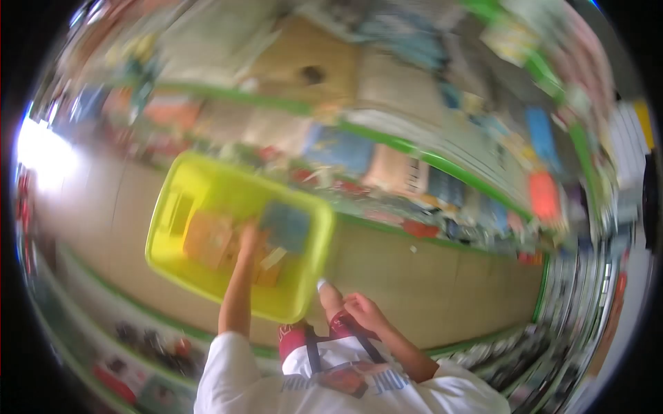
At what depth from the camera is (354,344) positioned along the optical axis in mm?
529

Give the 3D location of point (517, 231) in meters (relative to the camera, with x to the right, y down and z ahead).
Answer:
(1.113, 0.181, 0.939)

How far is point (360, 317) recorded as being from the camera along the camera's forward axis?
0.467m

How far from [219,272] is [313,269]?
406mm

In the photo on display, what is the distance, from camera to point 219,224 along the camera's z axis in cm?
74.3

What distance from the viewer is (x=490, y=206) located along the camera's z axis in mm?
771

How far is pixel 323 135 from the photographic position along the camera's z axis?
0.552 metres

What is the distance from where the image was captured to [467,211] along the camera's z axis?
734 mm

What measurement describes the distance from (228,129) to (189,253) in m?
0.488

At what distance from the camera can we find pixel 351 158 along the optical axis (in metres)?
0.584

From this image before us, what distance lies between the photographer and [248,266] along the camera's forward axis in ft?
1.516

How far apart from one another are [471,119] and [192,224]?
103.7cm

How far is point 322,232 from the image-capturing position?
2.078 feet

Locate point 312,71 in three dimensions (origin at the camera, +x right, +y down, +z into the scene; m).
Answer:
(-0.038, -0.199, 0.275)

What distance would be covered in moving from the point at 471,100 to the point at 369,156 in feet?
1.100

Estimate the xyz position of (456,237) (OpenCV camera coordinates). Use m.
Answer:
(0.715, 0.213, 1.119)

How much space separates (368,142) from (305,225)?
0.370m
